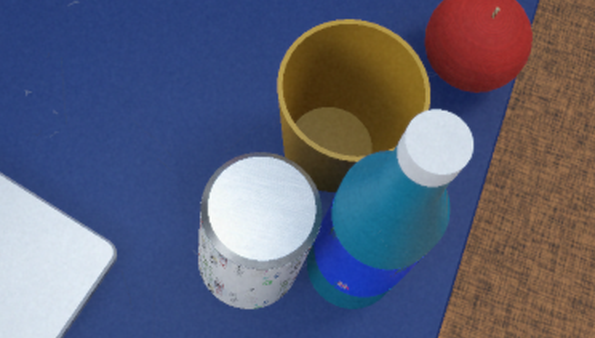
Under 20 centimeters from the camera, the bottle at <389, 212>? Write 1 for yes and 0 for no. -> 0
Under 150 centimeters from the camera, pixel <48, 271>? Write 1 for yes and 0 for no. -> 1
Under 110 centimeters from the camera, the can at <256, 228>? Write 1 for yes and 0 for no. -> 1
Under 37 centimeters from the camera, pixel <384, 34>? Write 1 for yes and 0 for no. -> 0
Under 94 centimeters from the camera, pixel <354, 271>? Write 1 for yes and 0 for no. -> 1
